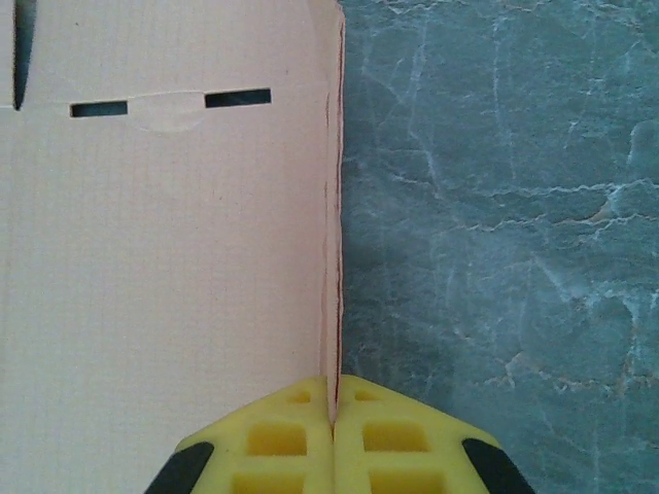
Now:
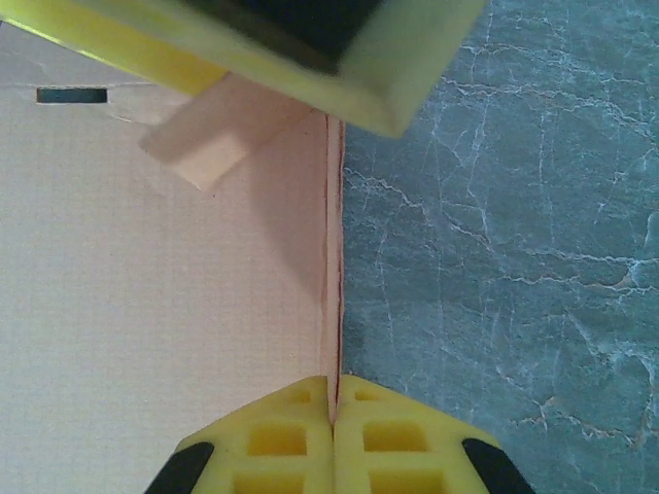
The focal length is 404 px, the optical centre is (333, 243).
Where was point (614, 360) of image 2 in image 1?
[590, 305]
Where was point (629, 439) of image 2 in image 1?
[608, 388]
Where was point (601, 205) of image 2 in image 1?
[573, 124]
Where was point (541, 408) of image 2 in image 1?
[506, 366]
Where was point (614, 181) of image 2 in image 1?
[588, 92]
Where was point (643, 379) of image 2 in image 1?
[624, 321]
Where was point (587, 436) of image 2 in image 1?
[560, 390]
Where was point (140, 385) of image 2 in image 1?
[86, 389]
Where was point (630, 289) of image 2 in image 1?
[609, 221]
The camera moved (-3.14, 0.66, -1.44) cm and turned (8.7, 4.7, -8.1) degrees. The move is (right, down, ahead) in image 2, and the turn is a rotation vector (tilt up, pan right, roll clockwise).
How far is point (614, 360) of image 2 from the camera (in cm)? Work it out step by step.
In image 1: (590, 305)
Lens distortion: small
With the camera's turn undone = (590, 305) rotated by (-8.7, -4.7, 8.1) degrees = (540, 399)
Disparity in x = 540 − 614 = -74 px
Pixels from centre = 540 − 333 = 207 px
Depth = (focal length × move right − pixels from centre × move ahead) ÷ disparity = (404 × (-3.14) − 207 × (-1.44)) ÷ (-74) = (-1268.56 − (-298.08)) ÷ (-74) = -970.48 ÷ (-74) = 13.1 cm
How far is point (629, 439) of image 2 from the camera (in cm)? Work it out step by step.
In image 1: (608, 388)
Lens distortion: small
With the camera's turn undone = (608, 388) rotated by (-8.7, -4.7, 8.1) degrees = (553, 489)
Disparity in x = 553 − 629 = -76 px
Pixels from centre = 553 − 333 = 220 px
Depth = (focal length × move right − pixels from centre × move ahead) ÷ disparity = (404 × (-3.14) − 220 × (-1.44)) ÷ (-76) = (-1268.56 − (-316.8)) ÷ (-76) = -951.76 ÷ (-76) = 12.5 cm
